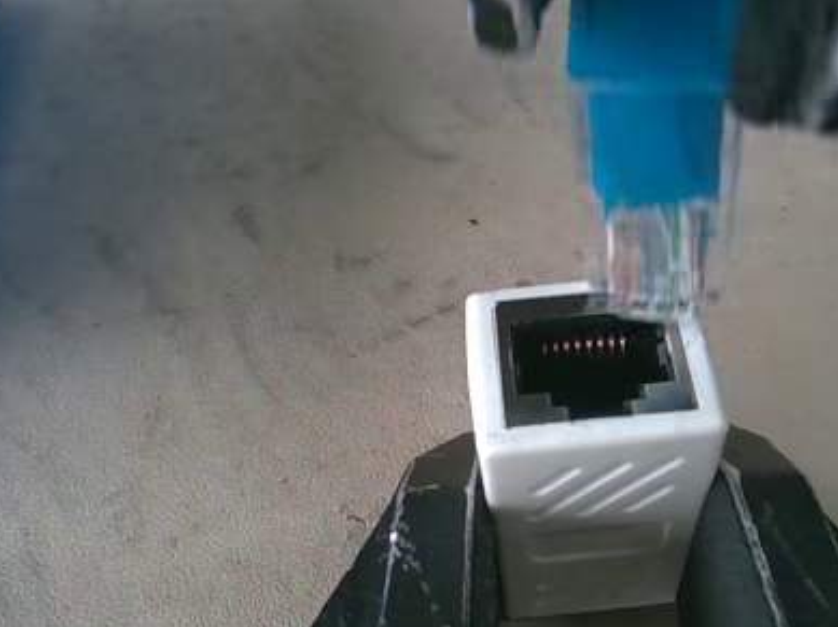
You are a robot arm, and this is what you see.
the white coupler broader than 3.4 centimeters no
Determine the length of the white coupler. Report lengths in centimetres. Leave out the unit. 3.4
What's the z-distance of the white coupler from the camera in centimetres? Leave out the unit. 7.1
